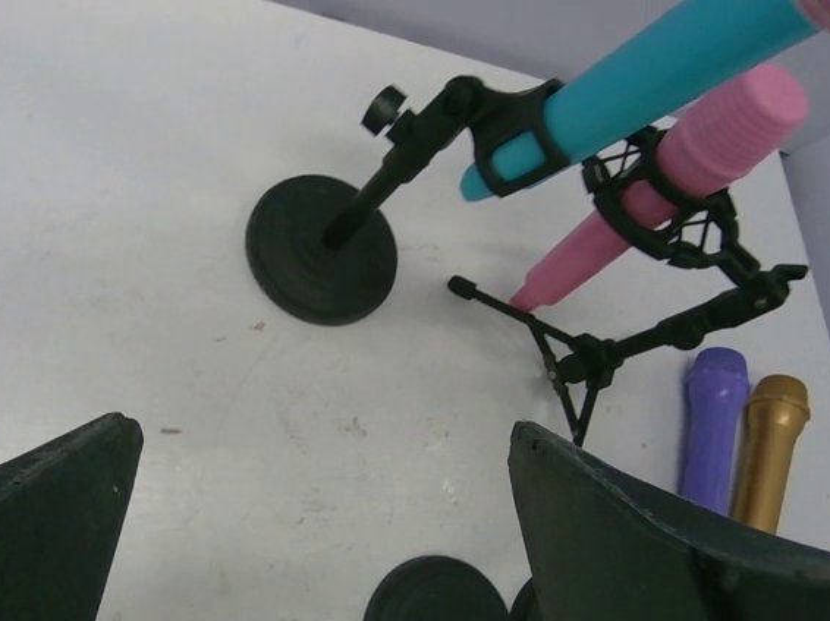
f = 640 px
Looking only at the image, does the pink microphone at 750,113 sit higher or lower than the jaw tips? In the image, the pink microphone at 750,113 appears higher than the jaw tips.
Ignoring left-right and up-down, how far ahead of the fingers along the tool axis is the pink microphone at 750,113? I'd say 19.5 cm.
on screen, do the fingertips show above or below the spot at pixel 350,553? In the image, the fingertips are above the spot at pixel 350,553.
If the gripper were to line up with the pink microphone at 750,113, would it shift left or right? It's right for the pink microphone at 750,113.
